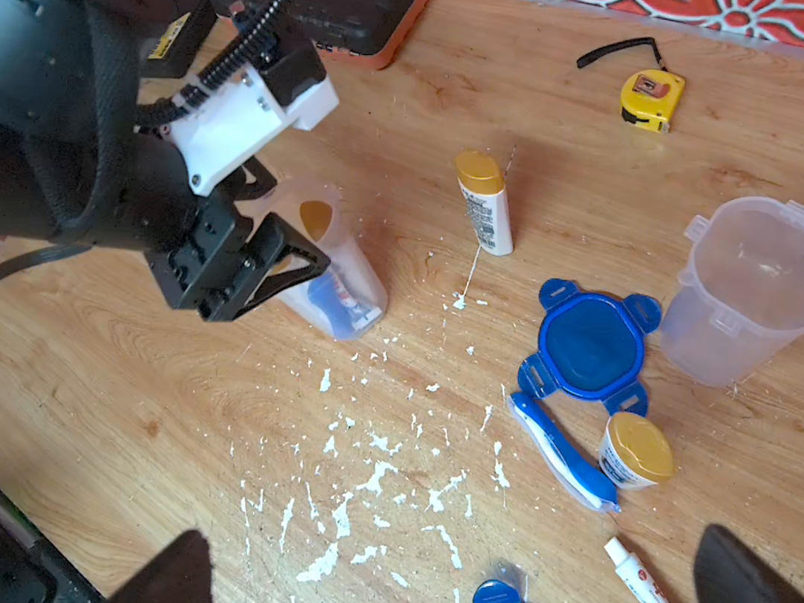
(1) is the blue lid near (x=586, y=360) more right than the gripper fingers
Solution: yes
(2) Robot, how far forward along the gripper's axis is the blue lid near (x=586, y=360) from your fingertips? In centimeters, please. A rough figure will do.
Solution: about 28 cm
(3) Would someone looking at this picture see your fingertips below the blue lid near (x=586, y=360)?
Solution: yes
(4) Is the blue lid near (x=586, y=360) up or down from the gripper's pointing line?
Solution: down
